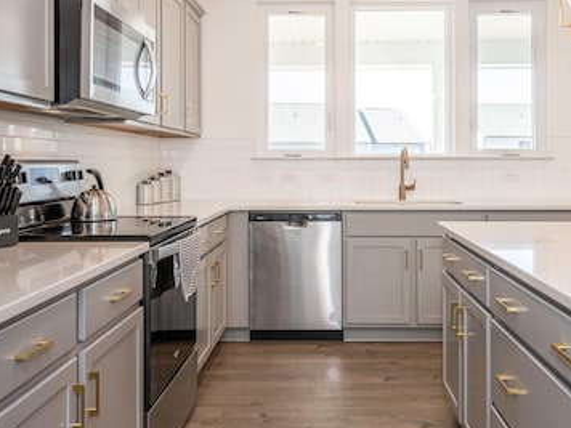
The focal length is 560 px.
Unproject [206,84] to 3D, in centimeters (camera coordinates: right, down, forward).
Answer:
(-60, -100, 435)

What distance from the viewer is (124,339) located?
1.85 metres

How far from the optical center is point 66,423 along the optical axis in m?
1.51

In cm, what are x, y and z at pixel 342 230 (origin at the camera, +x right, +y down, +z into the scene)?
(38, 10, 367)

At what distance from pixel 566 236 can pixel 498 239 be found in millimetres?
292

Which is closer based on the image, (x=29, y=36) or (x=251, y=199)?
(x=29, y=36)

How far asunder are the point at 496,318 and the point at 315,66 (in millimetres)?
3008

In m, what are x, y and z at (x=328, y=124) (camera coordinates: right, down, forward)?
(0.33, -0.69, 4.28)

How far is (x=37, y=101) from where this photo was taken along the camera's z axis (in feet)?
6.41

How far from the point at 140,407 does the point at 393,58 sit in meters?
3.18

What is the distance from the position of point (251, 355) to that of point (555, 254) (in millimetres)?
2298

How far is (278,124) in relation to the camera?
4.36 meters

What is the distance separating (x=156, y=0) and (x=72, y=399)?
233 centimetres

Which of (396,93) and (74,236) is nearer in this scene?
(74,236)

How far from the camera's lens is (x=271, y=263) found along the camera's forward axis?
3.75 meters

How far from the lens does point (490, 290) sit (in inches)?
69.2

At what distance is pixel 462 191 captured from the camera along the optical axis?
4.17 meters

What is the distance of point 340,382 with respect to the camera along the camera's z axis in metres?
3.03

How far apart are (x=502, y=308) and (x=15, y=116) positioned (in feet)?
6.59

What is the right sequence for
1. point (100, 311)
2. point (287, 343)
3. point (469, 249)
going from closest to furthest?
point (100, 311) < point (469, 249) < point (287, 343)

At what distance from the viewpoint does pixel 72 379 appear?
5.03 ft

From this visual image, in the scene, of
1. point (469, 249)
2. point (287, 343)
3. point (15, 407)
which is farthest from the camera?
point (287, 343)

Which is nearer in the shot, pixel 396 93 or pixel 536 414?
pixel 536 414
